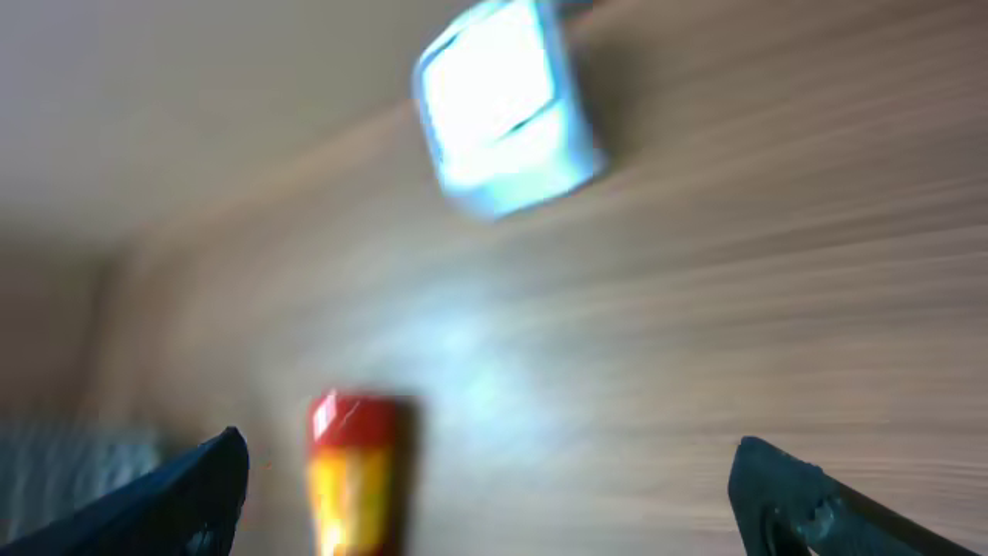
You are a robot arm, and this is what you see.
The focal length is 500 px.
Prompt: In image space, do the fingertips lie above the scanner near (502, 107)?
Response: No.

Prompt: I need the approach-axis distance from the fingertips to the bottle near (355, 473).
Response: Around 21.1 centimetres forward.

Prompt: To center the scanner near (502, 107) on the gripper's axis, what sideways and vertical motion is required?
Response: It's 0.7 centimetres right and 3.4 centimetres up.

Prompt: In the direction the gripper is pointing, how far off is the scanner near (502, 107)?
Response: Roughly 28.6 centimetres.

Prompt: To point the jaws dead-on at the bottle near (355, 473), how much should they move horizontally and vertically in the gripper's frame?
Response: Move 10.3 centimetres left and 22.3 centimetres down.

